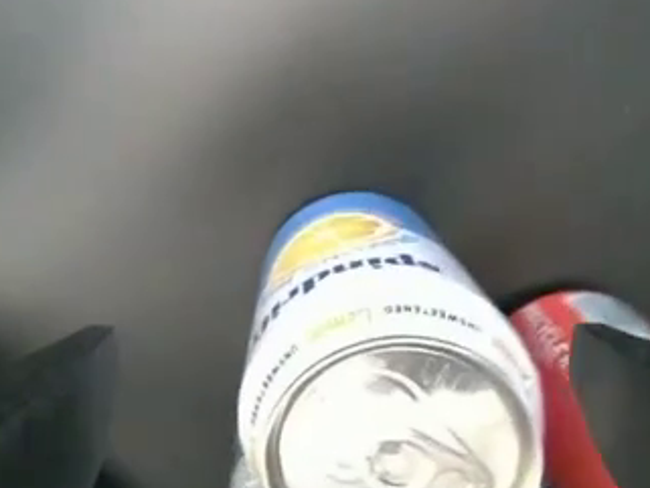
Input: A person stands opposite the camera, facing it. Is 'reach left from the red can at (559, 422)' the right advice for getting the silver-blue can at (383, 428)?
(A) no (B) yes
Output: (A) no
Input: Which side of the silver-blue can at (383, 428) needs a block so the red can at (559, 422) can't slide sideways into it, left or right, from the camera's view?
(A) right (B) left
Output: (A) right
